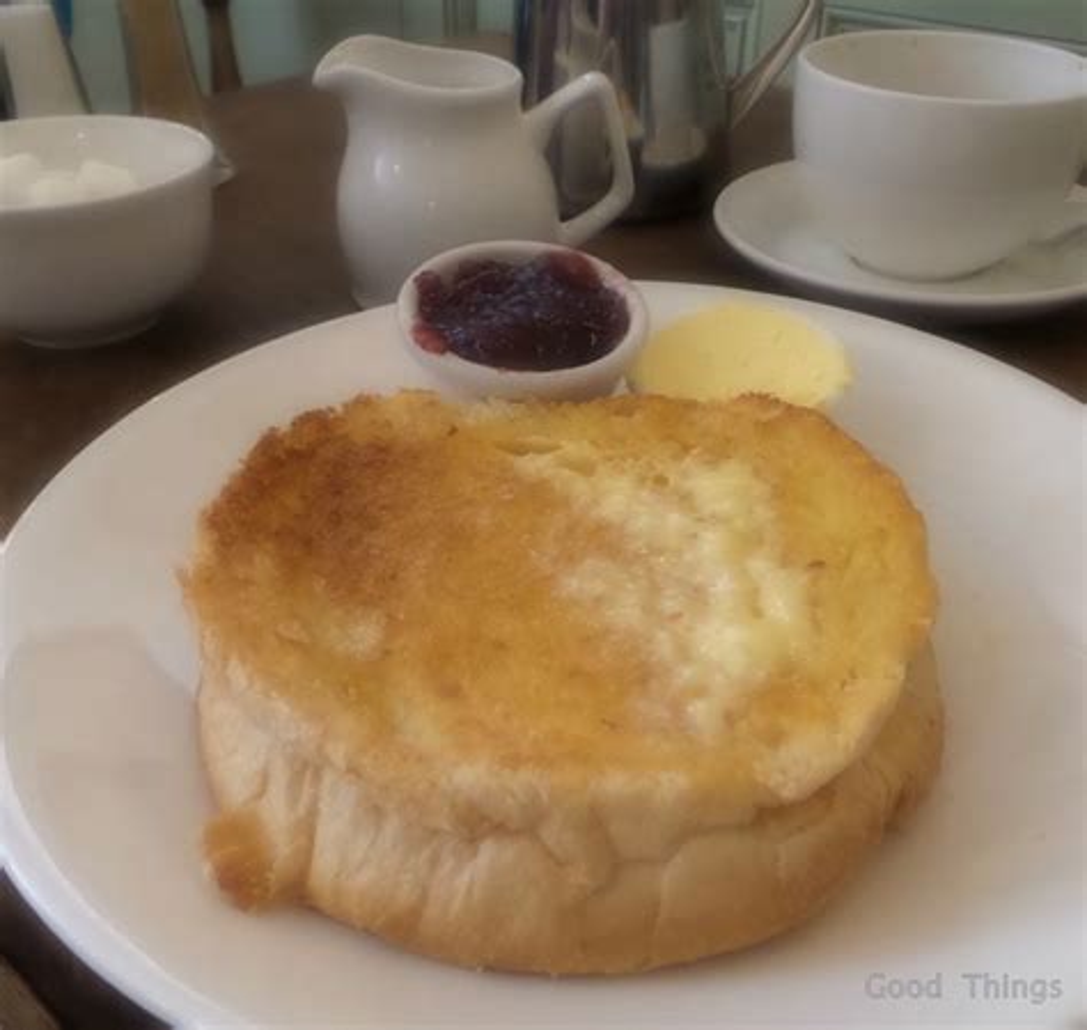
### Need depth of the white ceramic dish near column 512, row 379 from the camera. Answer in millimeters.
445 mm

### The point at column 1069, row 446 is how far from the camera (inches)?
17.1 in

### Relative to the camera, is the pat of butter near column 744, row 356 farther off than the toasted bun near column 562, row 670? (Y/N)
Y

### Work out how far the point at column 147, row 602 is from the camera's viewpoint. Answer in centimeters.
39.7 cm

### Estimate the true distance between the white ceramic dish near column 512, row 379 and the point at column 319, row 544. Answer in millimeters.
80 mm

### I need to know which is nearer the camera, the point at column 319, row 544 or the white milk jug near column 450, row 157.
the point at column 319, row 544

